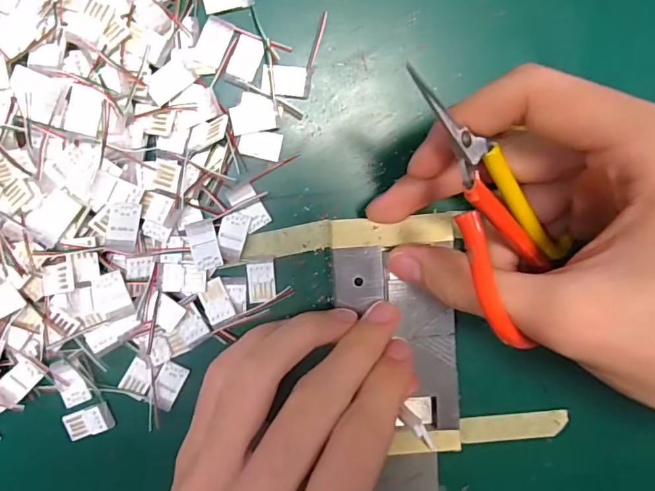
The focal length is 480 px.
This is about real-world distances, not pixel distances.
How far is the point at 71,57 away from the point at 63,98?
0.018m

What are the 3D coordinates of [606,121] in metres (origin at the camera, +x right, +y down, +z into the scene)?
(0.077, -0.035, 0.142)

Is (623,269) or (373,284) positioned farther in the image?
(373,284)

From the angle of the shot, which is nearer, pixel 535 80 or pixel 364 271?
pixel 535 80

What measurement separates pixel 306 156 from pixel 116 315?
100mm

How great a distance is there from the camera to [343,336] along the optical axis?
18.1 centimetres

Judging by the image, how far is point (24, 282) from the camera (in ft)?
0.559

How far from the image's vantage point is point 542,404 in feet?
0.743

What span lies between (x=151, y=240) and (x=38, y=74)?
0.073 m

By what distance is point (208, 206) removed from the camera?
0.195 metres

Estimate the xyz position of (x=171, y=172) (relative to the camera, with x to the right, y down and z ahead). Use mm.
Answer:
(-62, -29, 180)

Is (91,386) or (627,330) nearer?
(627,330)

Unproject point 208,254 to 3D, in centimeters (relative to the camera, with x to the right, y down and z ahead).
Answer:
(-4.9, 0.3, 18.8)

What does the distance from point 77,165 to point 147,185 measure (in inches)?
1.04

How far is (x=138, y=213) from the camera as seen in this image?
6.92 inches

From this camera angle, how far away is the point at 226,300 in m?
0.194

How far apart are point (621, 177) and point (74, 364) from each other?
0.675 ft

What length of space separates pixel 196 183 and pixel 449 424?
0.145 m

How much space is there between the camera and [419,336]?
205 mm

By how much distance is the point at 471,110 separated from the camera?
158 millimetres

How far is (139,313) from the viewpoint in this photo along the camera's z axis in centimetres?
18.5
